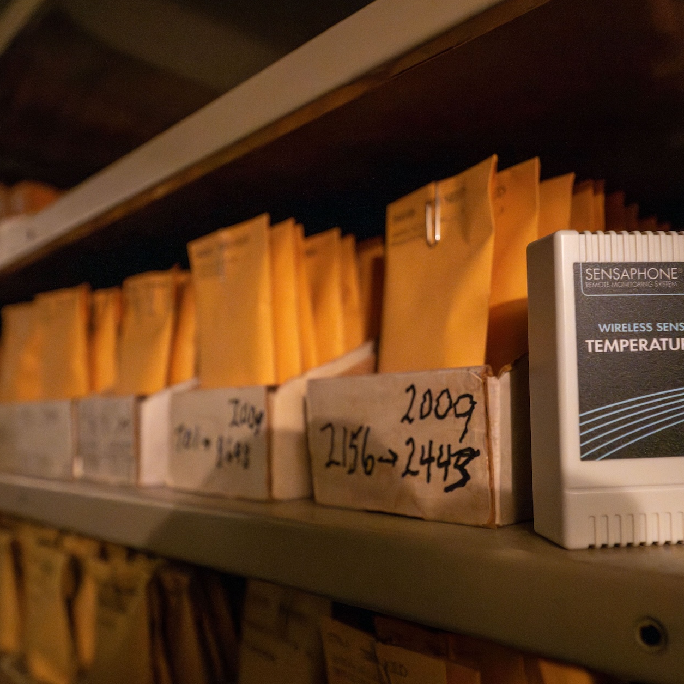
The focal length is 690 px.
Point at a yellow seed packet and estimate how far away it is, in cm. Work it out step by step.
Position in the image: (438, 273)
Edge pixels: (421, 369), (459, 175)
Size in pixels = sqrt((459 - 421)**2 + (369 - 175)**2) = 198 px
Actual size ~ 9.7 cm
Depth = focal length * actual size / size in pixels = 690 * 9.7 / 198 = 33.8 cm
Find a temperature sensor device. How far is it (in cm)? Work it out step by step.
Position in the image: (661, 388)
Edge pixels: (648, 231), (676, 542)
Size in pixels = sqrt((676 - 648)**2 + (542 - 231)**2) = 312 px
Actual size ~ 11.5 cm
Depth = focal length * actual size / size in pixels = 690 * 11.5 / 312 = 25.4 cm
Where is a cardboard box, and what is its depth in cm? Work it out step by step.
Position in the image: (424, 445)
Edge pixels: (309, 436), (529, 451)
Size in pixels = sqrt((529 - 309)**2 + (451 - 436)**2) = 221 px
Actual size ~ 9.5 cm
Depth = focal length * actual size / size in pixels = 690 * 9.5 / 221 = 29.7 cm
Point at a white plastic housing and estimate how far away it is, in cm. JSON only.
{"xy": [661, 479], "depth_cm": 25.1}
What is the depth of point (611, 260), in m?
0.26
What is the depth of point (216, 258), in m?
0.44
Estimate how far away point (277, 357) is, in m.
0.41
